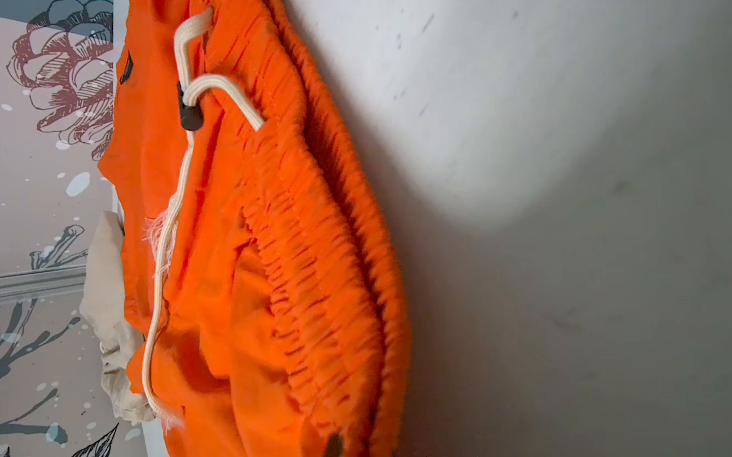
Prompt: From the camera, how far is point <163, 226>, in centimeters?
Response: Measured from the camera, point <163, 226> is 25.6 centimetres away.

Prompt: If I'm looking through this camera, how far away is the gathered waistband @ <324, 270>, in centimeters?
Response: Measured from the camera, the gathered waistband @ <324, 270> is 10.2 centimetres away.

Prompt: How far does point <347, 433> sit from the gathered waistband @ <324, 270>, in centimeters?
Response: The estimated distance from point <347, 433> to the gathered waistband @ <324, 270> is 3.9 centimetres.

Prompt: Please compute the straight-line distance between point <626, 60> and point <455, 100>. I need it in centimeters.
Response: The segment joining point <626, 60> and point <455, 100> has a length of 3.3 centimetres.

